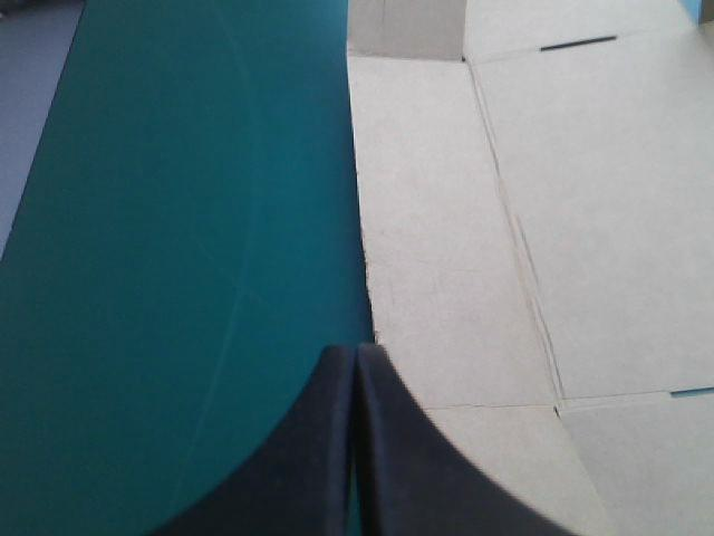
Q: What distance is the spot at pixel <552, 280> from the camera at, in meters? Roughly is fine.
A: 0.34
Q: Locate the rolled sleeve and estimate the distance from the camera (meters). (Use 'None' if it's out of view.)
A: None
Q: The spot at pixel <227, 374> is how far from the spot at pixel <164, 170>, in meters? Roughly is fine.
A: 0.19
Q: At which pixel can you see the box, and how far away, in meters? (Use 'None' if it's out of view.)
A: <446, 246>, 0.37 meters
